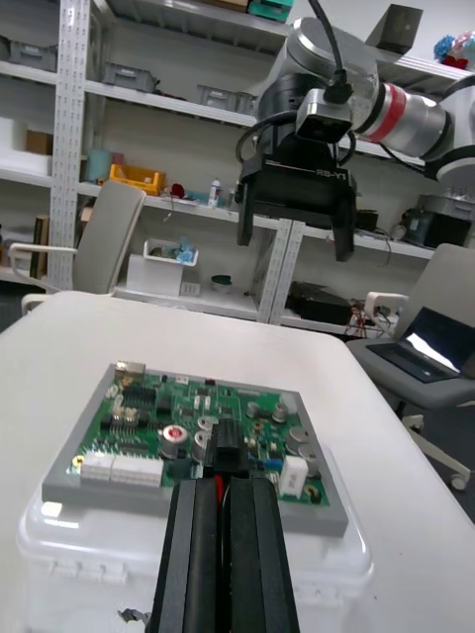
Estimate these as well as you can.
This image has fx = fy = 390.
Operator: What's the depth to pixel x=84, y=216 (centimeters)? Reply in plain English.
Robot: 249cm from the camera.
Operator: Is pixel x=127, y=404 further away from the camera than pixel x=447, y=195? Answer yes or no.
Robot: No.
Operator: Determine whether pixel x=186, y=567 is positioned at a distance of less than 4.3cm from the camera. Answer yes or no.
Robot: No.
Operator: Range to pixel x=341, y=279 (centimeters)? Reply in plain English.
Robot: Roughly 305cm from the viewpoint.
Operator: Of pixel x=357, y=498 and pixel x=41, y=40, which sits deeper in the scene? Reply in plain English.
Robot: I think pixel x=41, y=40.
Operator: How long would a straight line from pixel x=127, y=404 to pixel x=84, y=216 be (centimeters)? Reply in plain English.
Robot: About 244cm, straight-line.
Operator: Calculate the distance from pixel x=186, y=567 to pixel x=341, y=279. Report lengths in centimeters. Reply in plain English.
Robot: It comes to 311cm.
